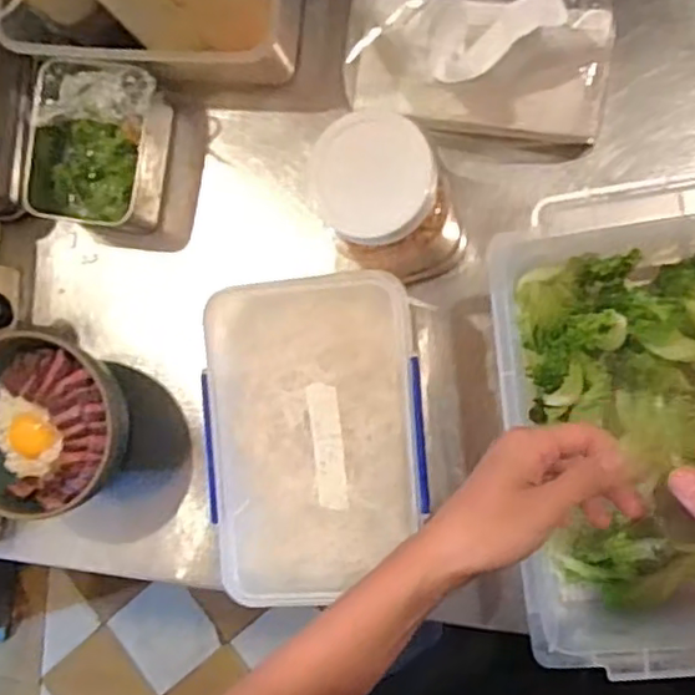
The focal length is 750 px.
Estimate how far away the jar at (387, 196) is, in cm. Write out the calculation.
Edge pixels: (350, 112), (413, 284)
Physical span ~ 14.1 cm
Apparent span = sqrt((413 - 350)**2 + (284 - 112)**2) = 183 px
Distance from the camera = focal length * physical span / apparent span = 750 * 14.1 / 183 = 57.8 cm
